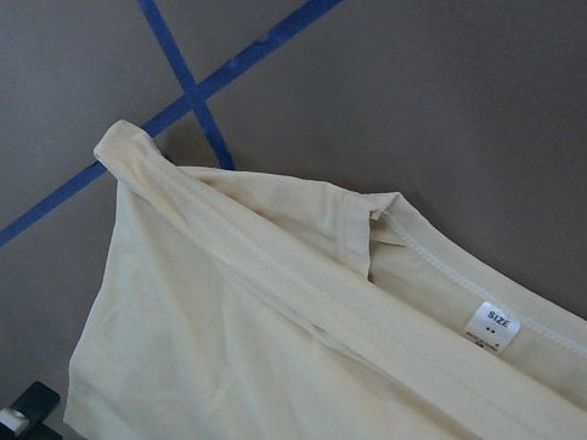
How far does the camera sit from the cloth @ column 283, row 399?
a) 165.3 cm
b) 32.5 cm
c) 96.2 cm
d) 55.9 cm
b)
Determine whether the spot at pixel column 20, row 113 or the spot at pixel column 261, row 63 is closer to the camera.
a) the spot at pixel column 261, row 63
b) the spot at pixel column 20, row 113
a)
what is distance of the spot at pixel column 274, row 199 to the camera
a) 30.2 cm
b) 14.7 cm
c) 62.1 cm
a)
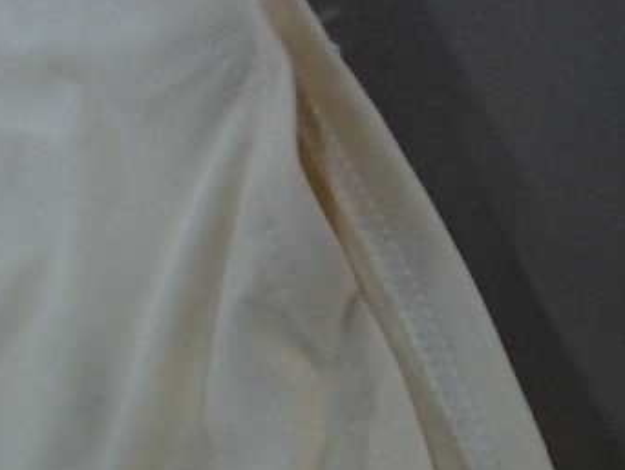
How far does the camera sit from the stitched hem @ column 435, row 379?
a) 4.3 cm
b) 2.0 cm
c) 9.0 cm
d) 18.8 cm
d)
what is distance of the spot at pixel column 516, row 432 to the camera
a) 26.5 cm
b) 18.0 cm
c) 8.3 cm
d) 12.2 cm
b)
